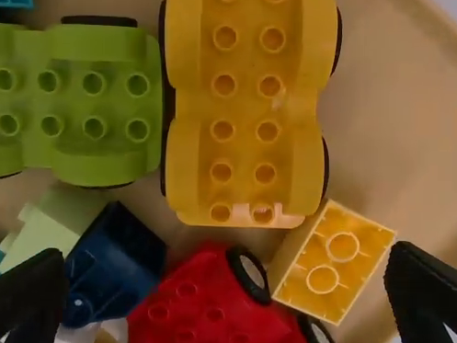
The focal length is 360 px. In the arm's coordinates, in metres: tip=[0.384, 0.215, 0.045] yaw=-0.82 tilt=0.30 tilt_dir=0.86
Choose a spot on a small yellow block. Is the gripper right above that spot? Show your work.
Small yellow block: at (332, 260)
Spot straight below the gripper: (230, 205)
Error right in the image ≈ 0.041 m
Error up in the image ≈ -0.025 m
Image right, in the arm's axes = (cos(yaw), sin(yaw)) = (cos(-0.82), sin(-0.82)) = (0.682, -0.731)
Image up, in the arm's axes = (-sin(yaw), cos(yaw)) = (0.731, 0.682)
Move = error right · image right + error up · image up = 0.041 · (0.682, -0.731) + (-0.025) · (0.731, 0.682) = (0.010, -0.047) m
New position = tip + move = (0.384, 0.215) + (0.010, -0.047) = (0.394, 0.168) m
Length of the move = √(0.010² + (-0.047)²) = 0.048 m
Lined up (within 0.02 m)? 0.048 ≥ 0.02, so no
